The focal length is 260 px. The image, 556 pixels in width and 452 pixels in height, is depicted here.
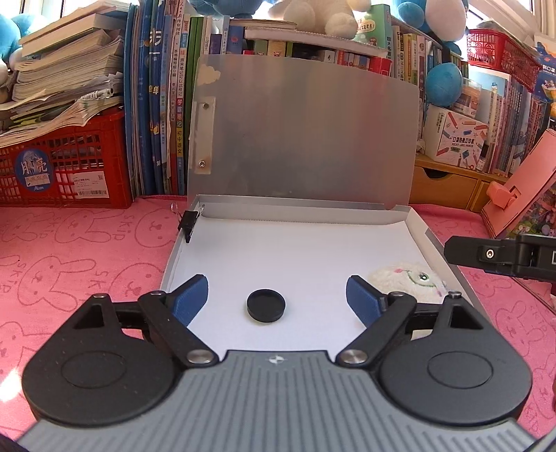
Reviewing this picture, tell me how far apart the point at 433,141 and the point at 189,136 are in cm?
39.4

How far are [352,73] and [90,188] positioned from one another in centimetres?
40.3

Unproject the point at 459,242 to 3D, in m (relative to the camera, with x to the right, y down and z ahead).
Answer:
(0.113, 0.015, 0.133)

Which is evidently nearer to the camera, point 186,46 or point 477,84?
point 186,46

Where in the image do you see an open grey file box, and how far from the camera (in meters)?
[434, 240], 0.283 meters

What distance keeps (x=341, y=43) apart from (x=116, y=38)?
29.6 centimetres

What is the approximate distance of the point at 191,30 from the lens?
0.838 ft

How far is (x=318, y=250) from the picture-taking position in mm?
292

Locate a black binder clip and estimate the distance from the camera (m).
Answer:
(187, 220), 0.260 m

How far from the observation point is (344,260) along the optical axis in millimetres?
282

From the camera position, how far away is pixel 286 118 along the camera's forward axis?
315mm

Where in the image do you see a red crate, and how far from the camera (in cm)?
(66, 167), 28.2 cm

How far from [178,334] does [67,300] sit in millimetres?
214

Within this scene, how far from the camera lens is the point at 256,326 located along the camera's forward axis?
20.3 cm

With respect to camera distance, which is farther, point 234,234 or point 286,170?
point 286,170

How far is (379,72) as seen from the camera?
11.98 inches

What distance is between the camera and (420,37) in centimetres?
31.5

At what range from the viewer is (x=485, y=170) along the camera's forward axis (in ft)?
1.335

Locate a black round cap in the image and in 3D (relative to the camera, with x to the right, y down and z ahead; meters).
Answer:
(265, 306), at (-0.010, 0.075, 0.214)

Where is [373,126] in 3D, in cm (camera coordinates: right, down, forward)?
(13.2, -12.6, 32.5)

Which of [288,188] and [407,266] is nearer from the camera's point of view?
[407,266]
